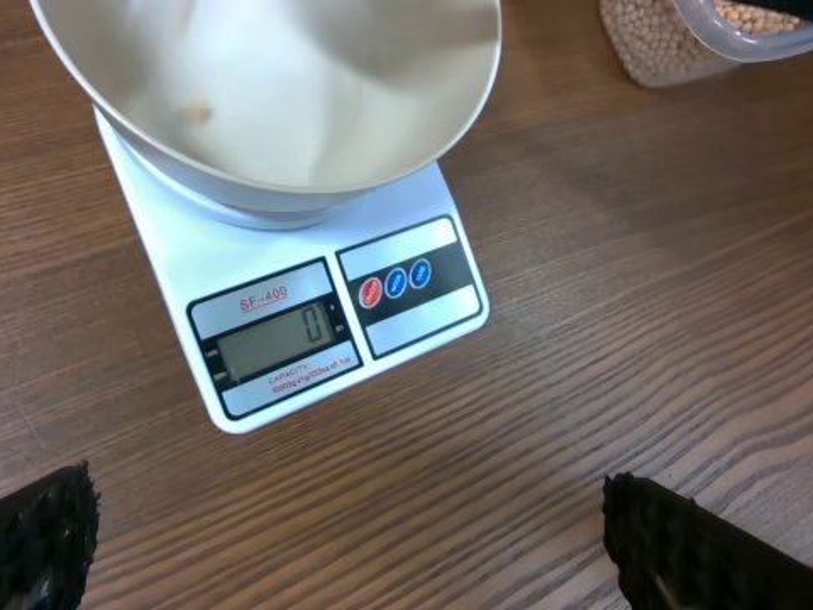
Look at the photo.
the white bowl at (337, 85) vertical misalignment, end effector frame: 5.2 cm up
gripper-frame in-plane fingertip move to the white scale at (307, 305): 2.6 cm left, 4.0 cm down
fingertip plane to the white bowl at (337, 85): 20.6 cm
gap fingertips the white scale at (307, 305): 16.6 cm
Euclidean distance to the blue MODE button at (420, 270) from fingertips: 19.2 cm
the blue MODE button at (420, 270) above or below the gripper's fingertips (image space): Above
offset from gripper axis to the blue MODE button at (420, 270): 2.9 cm right, 3.4 cm down
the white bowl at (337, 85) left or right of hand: Left
